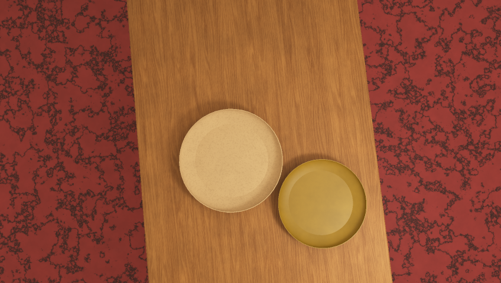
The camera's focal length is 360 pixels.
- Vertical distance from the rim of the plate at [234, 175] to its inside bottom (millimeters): 26 millimeters
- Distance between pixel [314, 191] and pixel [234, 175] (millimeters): 189 millimeters
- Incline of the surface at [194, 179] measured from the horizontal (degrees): 23 deg
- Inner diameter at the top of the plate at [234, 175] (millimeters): 232 millimeters
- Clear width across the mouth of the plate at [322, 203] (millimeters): 198 millimeters
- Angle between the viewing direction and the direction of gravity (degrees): 4 deg
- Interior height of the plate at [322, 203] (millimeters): 21 millimeters
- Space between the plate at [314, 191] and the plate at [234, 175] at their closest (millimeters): 12 millimeters
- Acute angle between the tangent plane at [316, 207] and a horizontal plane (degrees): 0 deg
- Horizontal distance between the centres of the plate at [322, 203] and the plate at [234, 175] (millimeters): 229 millimeters
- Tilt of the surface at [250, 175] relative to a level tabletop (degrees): 0 deg
